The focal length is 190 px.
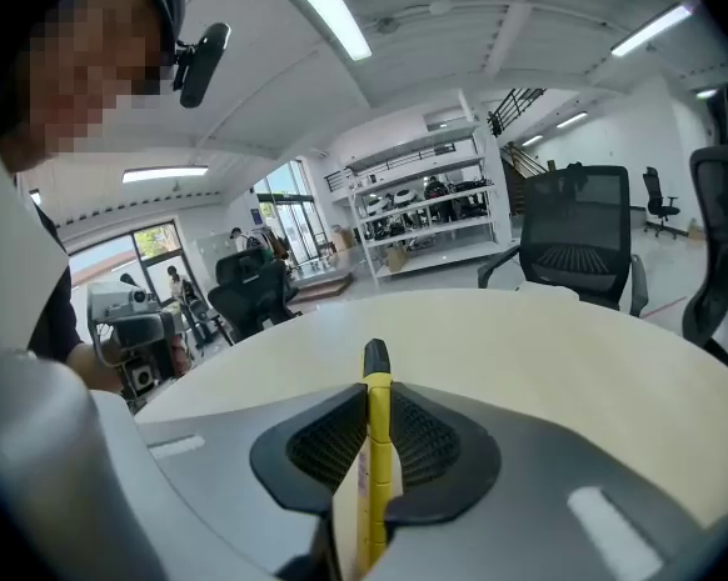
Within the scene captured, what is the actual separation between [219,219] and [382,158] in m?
3.864

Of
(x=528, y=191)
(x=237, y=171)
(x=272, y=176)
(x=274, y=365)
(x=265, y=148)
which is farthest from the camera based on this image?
(x=272, y=176)

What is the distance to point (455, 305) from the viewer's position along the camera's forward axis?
315 millimetres

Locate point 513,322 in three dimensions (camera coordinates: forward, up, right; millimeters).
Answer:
(226, -48, 218)

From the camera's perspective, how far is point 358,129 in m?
5.622

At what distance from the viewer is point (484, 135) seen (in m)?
1.790

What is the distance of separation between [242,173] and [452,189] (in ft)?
13.099

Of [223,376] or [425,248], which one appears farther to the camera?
[425,248]

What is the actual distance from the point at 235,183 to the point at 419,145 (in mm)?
3792

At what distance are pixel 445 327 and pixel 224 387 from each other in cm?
45.0

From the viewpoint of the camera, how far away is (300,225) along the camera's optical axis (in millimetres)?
5975

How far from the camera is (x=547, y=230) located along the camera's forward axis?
590mm

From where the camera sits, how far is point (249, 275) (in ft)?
3.319

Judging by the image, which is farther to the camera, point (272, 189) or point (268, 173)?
point (272, 189)

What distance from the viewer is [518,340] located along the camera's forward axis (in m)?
0.198

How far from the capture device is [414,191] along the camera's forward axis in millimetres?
2370

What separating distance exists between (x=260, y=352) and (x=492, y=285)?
83.44 inches

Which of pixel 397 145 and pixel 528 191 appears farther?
pixel 397 145

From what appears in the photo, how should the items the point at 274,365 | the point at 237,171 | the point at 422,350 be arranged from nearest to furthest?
1. the point at 422,350
2. the point at 274,365
3. the point at 237,171

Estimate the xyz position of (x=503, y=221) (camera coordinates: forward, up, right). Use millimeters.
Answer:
(2220, 1007, 1994)

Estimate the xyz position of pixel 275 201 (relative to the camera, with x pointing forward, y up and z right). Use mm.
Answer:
(5256, 2706, -2728)

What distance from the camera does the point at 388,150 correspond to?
2188 mm

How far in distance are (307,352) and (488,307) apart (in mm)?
339
